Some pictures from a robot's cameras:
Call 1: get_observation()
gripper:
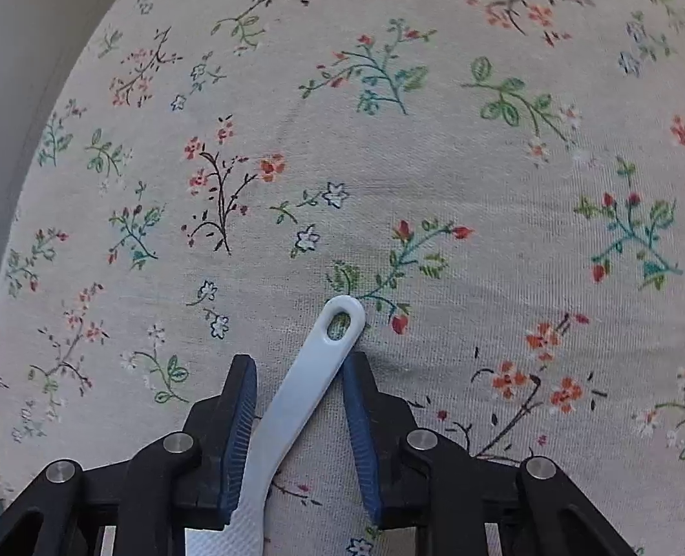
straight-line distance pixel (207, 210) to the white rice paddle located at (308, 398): 3.3 inches
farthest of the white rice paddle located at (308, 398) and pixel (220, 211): Pixel (220, 211)
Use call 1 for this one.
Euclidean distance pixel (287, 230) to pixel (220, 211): 1.2 inches
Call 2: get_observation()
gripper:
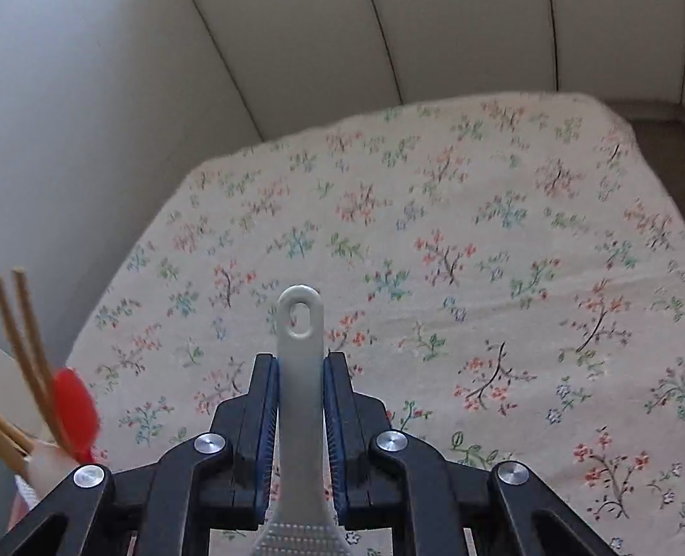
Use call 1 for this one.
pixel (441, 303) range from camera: 4.7 inches
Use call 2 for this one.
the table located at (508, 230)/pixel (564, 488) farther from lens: The table located at (508, 230)
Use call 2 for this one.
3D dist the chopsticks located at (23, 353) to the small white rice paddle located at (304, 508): 4.7 inches
